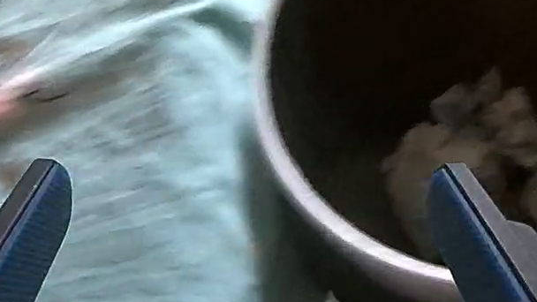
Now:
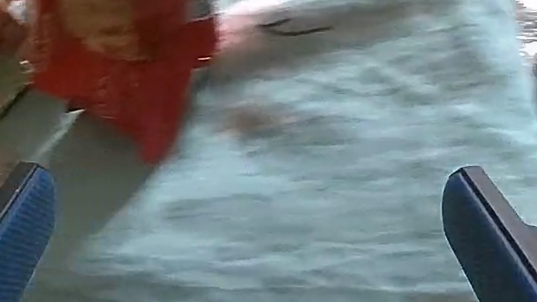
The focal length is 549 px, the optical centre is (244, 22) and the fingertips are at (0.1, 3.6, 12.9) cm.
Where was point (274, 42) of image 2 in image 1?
[32, 108]
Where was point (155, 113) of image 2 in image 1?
out of view
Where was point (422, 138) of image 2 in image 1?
[113, 183]
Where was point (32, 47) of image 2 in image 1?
out of view
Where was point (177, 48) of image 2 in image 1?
out of view
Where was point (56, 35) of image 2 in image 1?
out of view
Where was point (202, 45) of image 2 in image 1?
out of view
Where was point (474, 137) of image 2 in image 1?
[147, 182]
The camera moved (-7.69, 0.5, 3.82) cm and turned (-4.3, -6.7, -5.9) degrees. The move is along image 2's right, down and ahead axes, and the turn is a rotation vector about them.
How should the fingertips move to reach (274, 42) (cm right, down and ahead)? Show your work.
In image 1: (32, 108)
Lens distortion: too large to triangulate
Estimated depth ~ 19.1 cm
Right of the camera = (x - centre x) * depth / focal length = (274 - 244) * 19.1 / 549 = 1.0 cm
Down from the camera = (y - centre y) * depth / focal length = (42 - 22) * 19.1 / 549 = 0.7 cm
Offset = (right, down, depth) - fingertips = (1.0, 0.7, 19.1) - (0.1, 3.6, 12.9) = (0.9, -2.9, 6.2) cm
Would closing now pinch that exact spot? no
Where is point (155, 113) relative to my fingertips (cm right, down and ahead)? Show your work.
In image 1: out of view, so can't triangulate
Estimated depth ~ 18.0 cm
Right of the camera = (x - centre x) * depth / focal length = (155 - 244) * 18.0 / 549 = -2.9 cm
Down from the camera = (y - centre y) * depth / focal length = (113 - 22) * 18.0 / 549 = 3.0 cm
Offset = (right, down, depth) - fingertips = (-2.9, 3.0, 18.0) - (0.1, 3.6, 12.9) = (-3.0, -0.6, 5.1) cm
Would closing now pinch that exact spot? no
